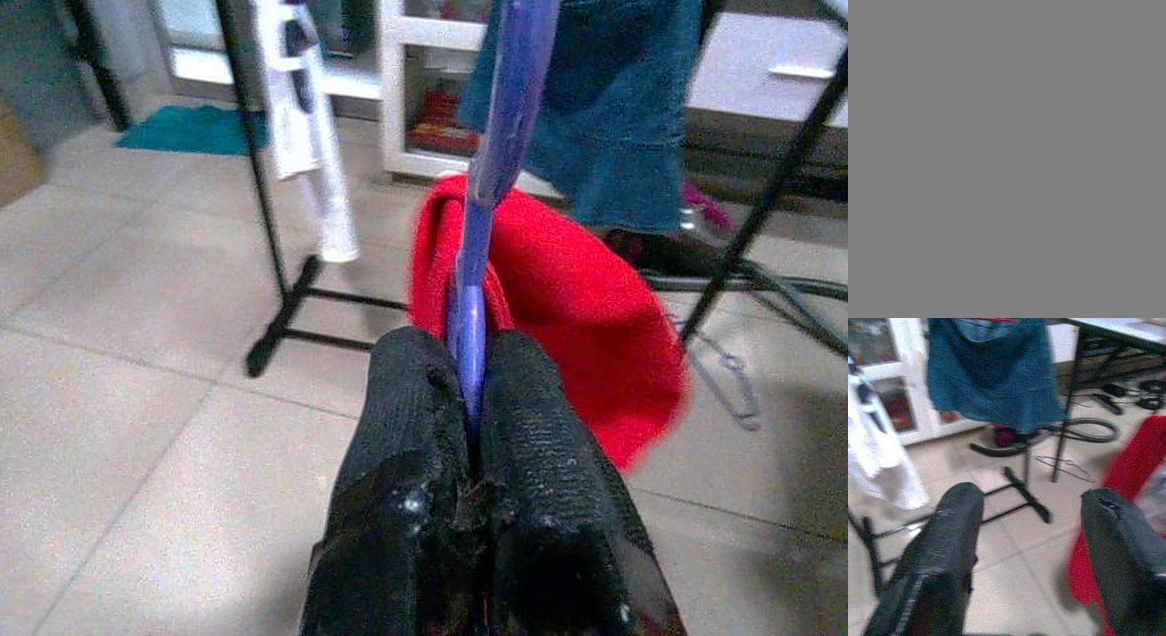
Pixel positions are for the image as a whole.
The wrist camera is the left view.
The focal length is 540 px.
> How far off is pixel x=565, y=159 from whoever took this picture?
roughly 754 mm
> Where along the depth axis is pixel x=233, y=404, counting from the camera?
roughly 948 mm
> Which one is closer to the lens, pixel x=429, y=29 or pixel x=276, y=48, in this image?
pixel x=276, y=48
